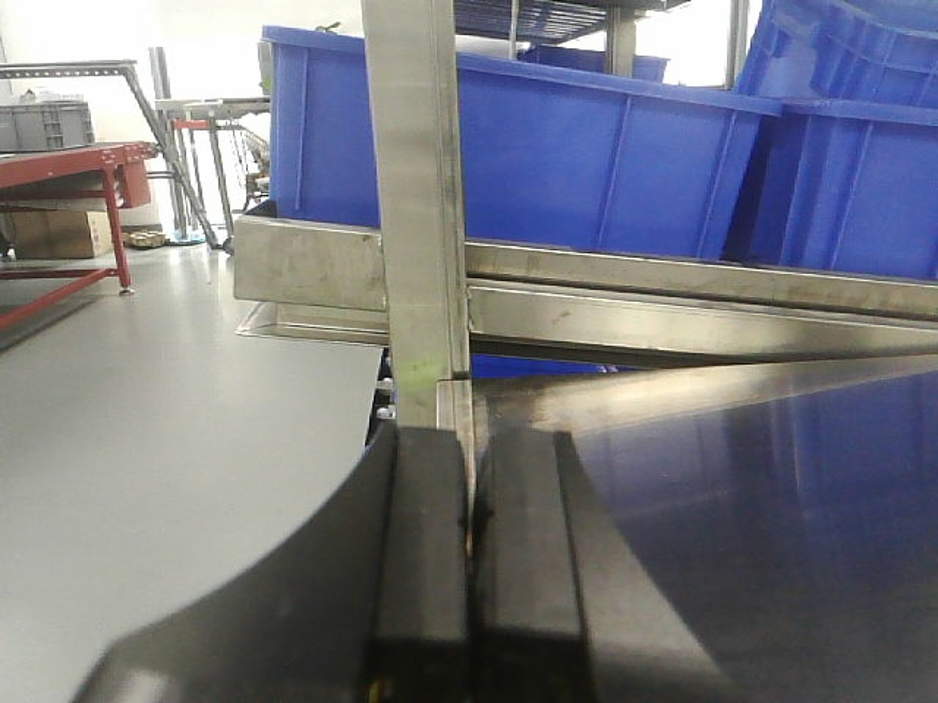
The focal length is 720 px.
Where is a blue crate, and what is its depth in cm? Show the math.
Pixel: (847, 204)
Edges: (840, 269), (856, 101)
Size in pixels = sqrt((856 - 840)^2 + (269 - 101)^2) = 169 px
Actual size: about 14.5 cm
Distance from the camera = focal length * actual size / size in pixels = 720 * 14.5 / 169 = 61.8 cm
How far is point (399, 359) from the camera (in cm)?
58.2
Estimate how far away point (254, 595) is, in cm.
7.1
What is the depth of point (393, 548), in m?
0.08
